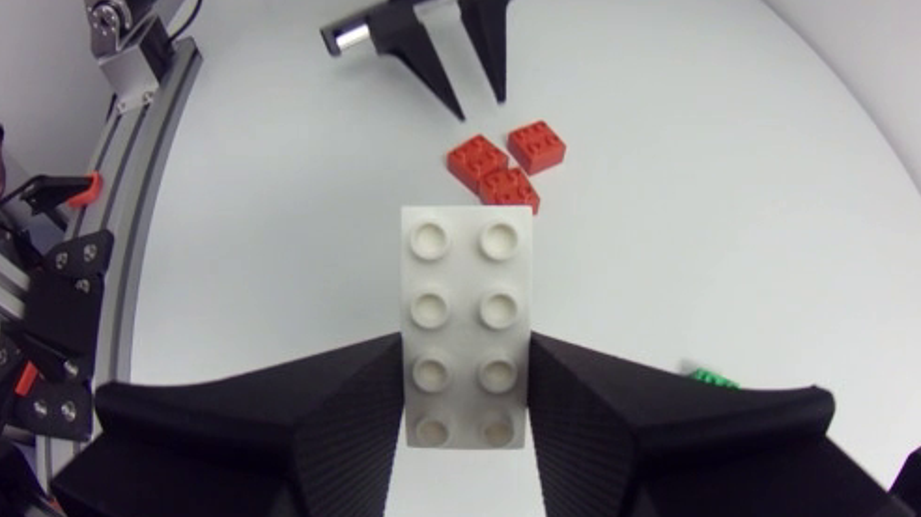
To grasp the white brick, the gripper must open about 33 millimetres.
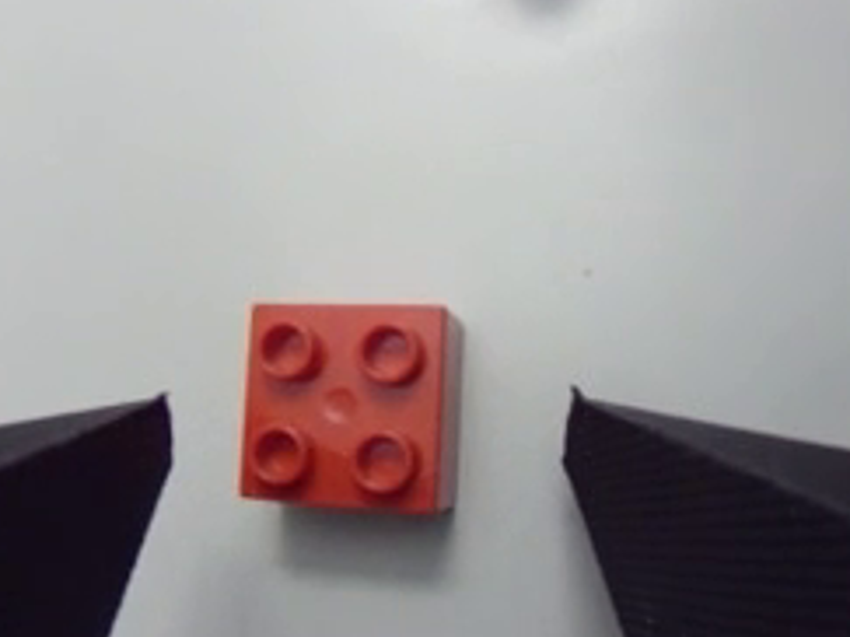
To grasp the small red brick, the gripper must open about 32 millimetres.
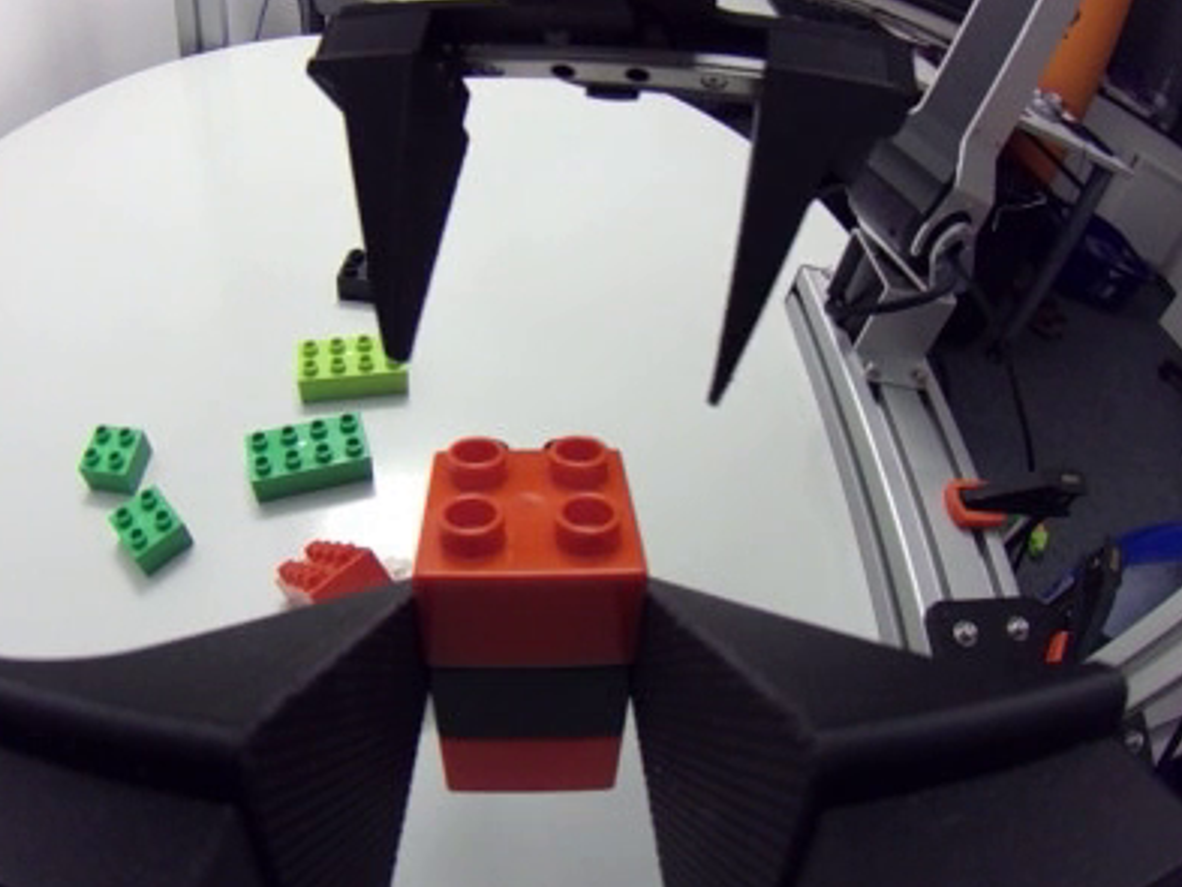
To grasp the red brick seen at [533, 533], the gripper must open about 31 millimetres.
